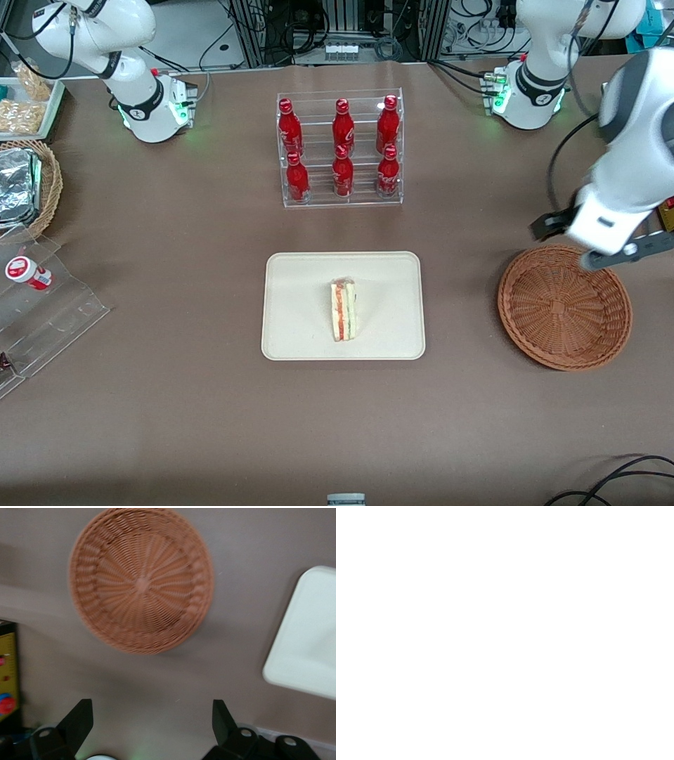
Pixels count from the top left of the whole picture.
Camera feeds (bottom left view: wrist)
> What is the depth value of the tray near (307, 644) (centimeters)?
About 45.1 centimeters.
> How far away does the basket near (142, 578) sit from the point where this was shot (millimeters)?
Somewhere near 439 millimeters.
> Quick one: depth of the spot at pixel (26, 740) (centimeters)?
The camera is 10.3 centimeters from the spot at pixel (26, 740).
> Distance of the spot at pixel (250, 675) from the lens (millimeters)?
Maybe 489 millimeters.
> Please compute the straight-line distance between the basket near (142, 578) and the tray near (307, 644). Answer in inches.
My estimate is 15.5 inches.
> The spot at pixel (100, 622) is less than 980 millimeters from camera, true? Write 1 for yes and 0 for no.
1
